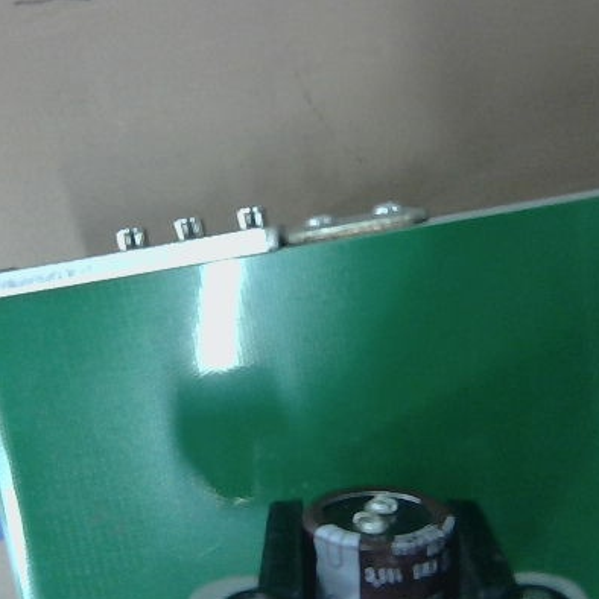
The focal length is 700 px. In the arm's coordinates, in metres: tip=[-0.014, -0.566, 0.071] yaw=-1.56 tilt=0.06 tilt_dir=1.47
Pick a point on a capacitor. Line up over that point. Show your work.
Capacitor: at (377, 561)
Spot straight below the gripper: (371, 545)
Offset right in the picture: about 0.001 m
Offset up in the picture: about 0.010 m, ignoring height (the point only appears below the landing spot because of the viewpoint)
Picture right, in the arm's axes = (cos(yaw), sin(yaw)) = (cos(-1.56), sin(-1.56)) = (0.011, -1.000)
Picture up, in the arm's axes = (-sin(yaw), cos(yaw)) = (1.000, 0.011)
Move = offset right * picture right + offset up * picture up = 0.001 * (0.011, -1.000) + 0.010 * (1.000, 0.011) = (0.010, -0.001) m
Goal = tip + move = (-0.014, -0.566) + (0.010, -0.001) = (-0.004, -0.567) m
Distance to move = sqrt(0.010^2 + (-0.001)^2) = 0.010 m
Already lined up (within 0.02 m)? 0.010 < 0.02, so yes
